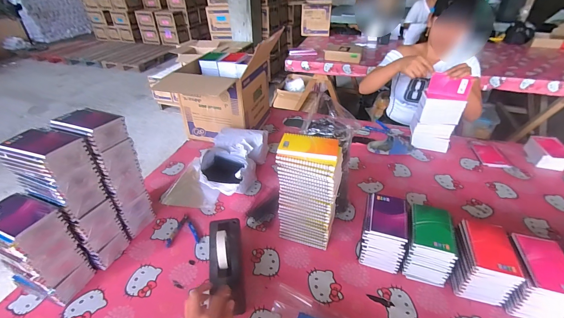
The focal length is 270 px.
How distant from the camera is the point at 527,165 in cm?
103.4

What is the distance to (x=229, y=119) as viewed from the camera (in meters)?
1.085

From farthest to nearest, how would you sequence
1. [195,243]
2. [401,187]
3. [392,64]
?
[392,64] → [401,187] → [195,243]

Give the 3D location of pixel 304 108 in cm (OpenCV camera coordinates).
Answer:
(22.6, -49.6, 267.8)

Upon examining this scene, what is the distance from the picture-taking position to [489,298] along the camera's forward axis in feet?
2.011

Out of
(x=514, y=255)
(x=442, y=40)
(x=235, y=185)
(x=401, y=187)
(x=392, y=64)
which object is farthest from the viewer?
(x=442, y=40)

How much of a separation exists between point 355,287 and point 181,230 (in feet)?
1.630

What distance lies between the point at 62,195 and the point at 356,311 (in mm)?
676

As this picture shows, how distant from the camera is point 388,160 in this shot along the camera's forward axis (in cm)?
105.8

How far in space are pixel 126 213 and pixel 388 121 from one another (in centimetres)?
133.0

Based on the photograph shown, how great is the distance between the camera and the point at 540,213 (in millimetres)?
842

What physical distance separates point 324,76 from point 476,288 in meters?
1.966

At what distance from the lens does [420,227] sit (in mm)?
632

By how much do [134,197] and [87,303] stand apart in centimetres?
26.1

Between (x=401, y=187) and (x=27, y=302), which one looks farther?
(x=401, y=187)

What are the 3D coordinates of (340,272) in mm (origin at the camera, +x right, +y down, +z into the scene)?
(146, 283, 676)

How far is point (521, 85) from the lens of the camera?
1.860 meters

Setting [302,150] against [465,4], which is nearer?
[302,150]

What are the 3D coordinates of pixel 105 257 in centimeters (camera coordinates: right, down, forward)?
(-45.0, 25.0, 68.1)

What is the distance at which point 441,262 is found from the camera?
0.599m

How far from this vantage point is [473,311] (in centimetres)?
60.4

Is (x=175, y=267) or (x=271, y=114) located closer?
(x=175, y=267)

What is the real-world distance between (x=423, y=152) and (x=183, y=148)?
99.7cm
